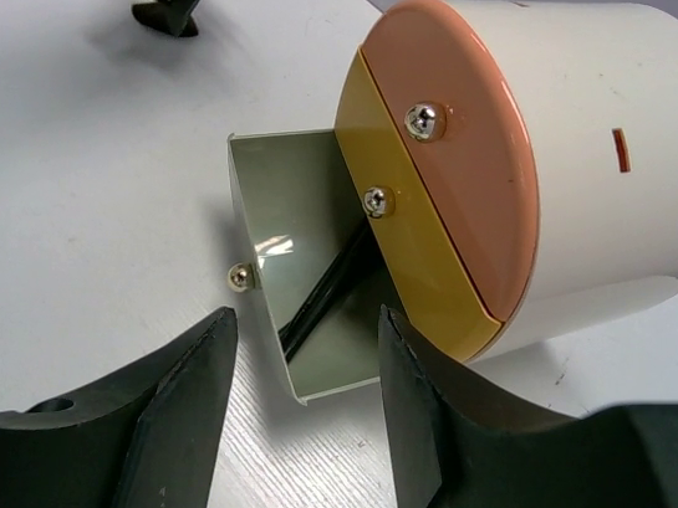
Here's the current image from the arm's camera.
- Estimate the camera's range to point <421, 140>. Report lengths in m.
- 0.277 m
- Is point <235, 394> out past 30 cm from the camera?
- yes
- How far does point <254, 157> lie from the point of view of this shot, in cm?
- 39.8 cm
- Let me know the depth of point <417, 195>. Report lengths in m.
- 0.302 m
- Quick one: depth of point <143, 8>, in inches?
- 22.5 in
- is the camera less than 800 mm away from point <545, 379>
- yes
